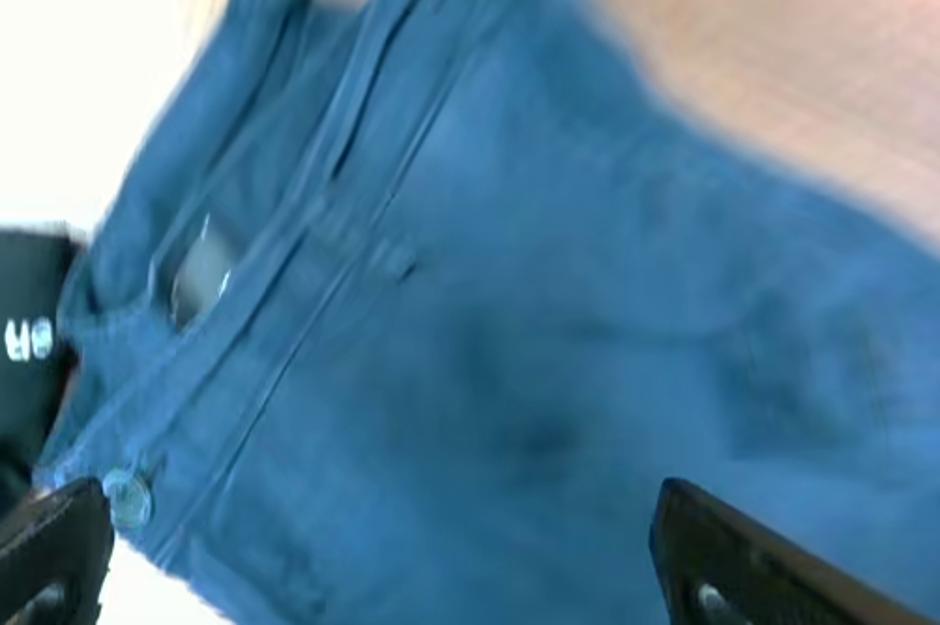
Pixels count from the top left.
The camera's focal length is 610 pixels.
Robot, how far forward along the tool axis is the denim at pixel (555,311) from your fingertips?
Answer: The denim at pixel (555,311): 5.3 inches.
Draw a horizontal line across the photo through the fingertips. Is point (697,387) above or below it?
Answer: In the photo, point (697,387) is above the fingertips.
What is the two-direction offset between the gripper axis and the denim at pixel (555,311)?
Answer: Go 2.5 inches right and 1.4 inches down.
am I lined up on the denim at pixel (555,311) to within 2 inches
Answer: no
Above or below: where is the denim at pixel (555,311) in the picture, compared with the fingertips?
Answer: The denim at pixel (555,311) appears above the fingertips in the picture.
